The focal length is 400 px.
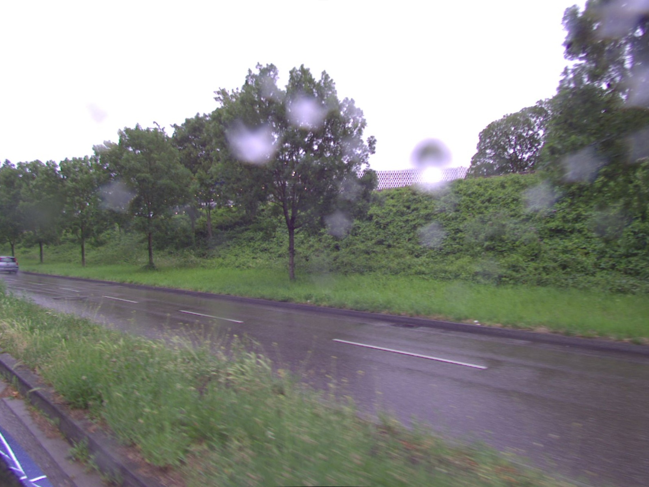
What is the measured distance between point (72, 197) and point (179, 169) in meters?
15.8

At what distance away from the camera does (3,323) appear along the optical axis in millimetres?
7076

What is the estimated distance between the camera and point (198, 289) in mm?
17679

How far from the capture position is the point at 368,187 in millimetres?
17382

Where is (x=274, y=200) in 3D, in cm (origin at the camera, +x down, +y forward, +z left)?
(-229, 2235, 273)

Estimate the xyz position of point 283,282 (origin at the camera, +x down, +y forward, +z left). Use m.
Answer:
(1.72, 18.65, 1.87)

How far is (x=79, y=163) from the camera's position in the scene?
39.3 m

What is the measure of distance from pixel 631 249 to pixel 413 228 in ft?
35.1

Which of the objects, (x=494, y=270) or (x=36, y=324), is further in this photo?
(x=494, y=270)

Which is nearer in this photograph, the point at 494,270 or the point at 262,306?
the point at 262,306

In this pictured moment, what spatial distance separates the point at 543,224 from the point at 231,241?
24.7 m

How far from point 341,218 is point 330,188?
1.35 metres

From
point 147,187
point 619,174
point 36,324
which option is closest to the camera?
point 36,324

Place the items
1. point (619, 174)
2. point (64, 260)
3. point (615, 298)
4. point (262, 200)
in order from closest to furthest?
point (619, 174) < point (615, 298) < point (262, 200) < point (64, 260)

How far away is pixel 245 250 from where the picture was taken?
31229 millimetres

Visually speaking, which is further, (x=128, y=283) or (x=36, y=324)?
(x=128, y=283)

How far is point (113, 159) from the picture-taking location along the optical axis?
26394 millimetres

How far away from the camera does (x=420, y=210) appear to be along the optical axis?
24488 mm

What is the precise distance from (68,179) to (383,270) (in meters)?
33.1

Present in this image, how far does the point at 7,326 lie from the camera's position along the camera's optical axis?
6240mm

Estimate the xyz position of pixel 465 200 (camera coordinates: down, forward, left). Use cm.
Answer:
(-244, 2353, -823)

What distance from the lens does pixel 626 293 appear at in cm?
1265

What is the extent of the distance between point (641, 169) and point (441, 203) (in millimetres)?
13674
